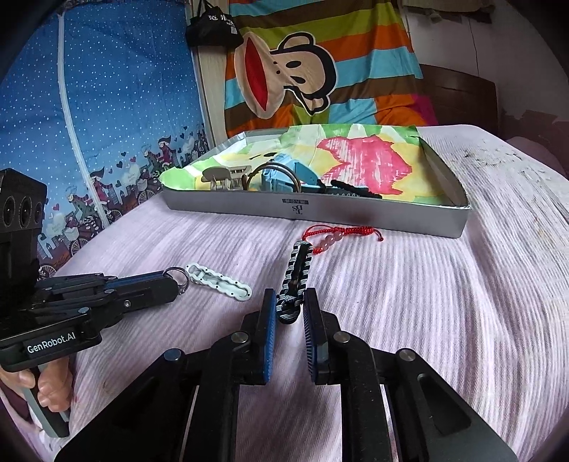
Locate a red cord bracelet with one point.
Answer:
(330, 239)

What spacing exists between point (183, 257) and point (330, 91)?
4.494ft

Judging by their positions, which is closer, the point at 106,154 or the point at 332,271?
the point at 332,271

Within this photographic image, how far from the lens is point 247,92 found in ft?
3.728

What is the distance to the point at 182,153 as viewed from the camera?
92.9cm

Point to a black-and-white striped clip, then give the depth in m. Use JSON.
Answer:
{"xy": [297, 277], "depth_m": 0.130}

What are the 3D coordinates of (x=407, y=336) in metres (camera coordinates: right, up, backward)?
(0.069, -0.055, -0.102)

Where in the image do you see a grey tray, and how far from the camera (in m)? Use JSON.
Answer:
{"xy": [320, 213], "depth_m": 0.188}

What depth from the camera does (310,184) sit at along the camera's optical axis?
0.222 meters

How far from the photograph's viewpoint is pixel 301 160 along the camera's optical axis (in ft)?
1.069

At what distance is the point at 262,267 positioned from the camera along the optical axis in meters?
0.164

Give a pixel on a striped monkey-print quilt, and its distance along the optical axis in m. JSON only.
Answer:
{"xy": [320, 71], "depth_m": 1.091}

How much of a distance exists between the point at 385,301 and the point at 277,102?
129.7 centimetres

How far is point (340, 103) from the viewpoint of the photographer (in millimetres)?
1080

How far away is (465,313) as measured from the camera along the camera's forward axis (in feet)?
0.314

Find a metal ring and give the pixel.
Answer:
[174,274]

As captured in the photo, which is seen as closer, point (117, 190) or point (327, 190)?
point (327, 190)

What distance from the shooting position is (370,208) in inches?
6.65

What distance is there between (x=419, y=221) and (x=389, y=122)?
3.592 ft

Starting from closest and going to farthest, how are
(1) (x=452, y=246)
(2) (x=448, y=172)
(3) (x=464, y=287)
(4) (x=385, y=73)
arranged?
1. (3) (x=464, y=287)
2. (1) (x=452, y=246)
3. (2) (x=448, y=172)
4. (4) (x=385, y=73)

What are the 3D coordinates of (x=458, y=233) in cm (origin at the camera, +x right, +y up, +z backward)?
(15.6, 0.6, -15.3)

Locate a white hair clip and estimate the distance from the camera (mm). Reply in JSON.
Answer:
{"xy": [218, 284], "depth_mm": 155}

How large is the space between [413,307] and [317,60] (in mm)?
1551
